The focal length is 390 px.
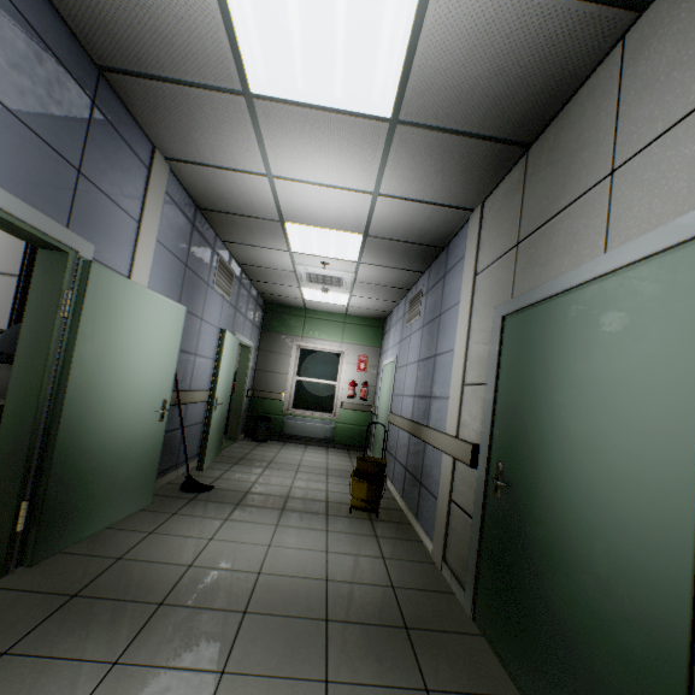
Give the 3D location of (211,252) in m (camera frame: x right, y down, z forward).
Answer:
(-1.83, -1.28, 5.31)

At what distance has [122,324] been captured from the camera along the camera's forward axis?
122 inches

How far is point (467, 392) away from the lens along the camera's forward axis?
129 inches

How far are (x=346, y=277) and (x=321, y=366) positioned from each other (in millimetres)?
3759

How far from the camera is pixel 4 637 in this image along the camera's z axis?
6.17ft

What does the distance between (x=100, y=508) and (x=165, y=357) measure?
1404 mm

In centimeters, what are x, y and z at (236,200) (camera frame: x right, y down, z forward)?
(-120, -159, 426)

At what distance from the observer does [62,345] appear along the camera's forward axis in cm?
260

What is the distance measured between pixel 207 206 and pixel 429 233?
256 cm

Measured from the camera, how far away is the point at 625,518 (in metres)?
1.41

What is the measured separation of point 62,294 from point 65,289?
46mm

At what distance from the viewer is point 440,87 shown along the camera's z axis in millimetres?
2353

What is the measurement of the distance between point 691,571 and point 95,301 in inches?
134

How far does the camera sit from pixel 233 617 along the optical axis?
2251 millimetres

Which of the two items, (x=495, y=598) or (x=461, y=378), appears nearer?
(x=495, y=598)

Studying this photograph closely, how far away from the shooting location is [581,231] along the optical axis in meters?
2.00

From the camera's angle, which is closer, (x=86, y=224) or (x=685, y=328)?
(x=685, y=328)

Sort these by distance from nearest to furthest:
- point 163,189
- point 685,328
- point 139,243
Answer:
point 685,328 < point 139,243 < point 163,189

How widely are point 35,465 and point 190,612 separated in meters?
1.37

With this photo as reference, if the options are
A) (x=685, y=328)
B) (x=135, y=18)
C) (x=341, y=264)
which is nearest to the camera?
(x=685, y=328)

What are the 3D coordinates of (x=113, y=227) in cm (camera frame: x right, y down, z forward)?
(-181, -93, 306)

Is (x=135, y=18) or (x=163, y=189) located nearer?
(x=135, y=18)

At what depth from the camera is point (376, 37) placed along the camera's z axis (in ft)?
6.89
